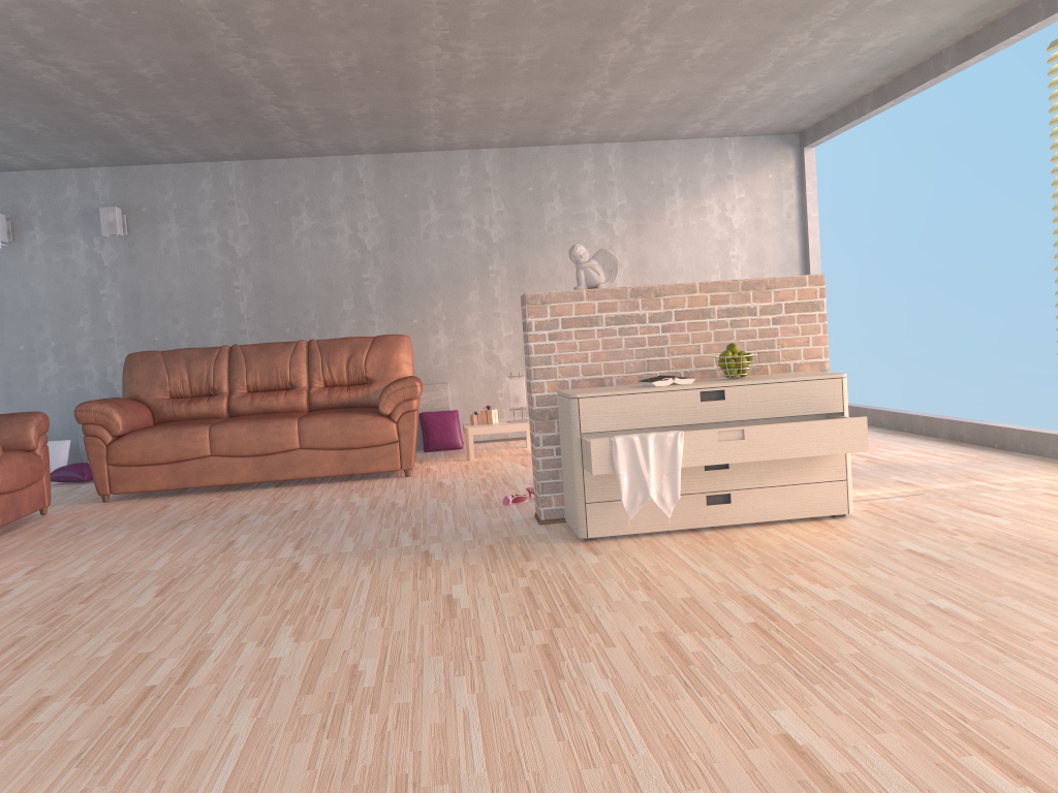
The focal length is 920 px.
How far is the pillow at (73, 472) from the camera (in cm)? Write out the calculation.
Edges: (50, 474), (91, 472)
True size ≈ 32.2 cm
Apparent size = √((91 − 50)² + (474 − 472)²) = 41 px
Distance from the camera = focal length × true size / apparent size = 920 × 32.2 / 41 = 722.5 cm
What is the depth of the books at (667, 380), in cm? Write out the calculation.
Edges: (640, 381), (694, 381)
True size ≈ 23.1 cm
Apparent size = 694 − 640 = 54 px
Distance from the camera = focal length × true size / apparent size = 920 × 23.1 / 54 = 393.6 cm
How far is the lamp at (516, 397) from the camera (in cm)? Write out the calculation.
Edges: (512, 374), (514, 420)
True size ≈ 35.0 cm
Apparent size = √((514 − 512)² + (420 − 374)²) = 46 px
Distance from the camera = focal length × true size / apparent size = 920 × 35.0 / 46 = 700.0 cm
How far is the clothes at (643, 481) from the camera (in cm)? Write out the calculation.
Edges: (630, 434), (630, 521)
True size ≈ 34.1 cm
Apparent size = 521 − 434 = 87 px
Distance from the camera = focal length × true size / apparent size = 920 × 34.1 / 87 = 360.6 cm
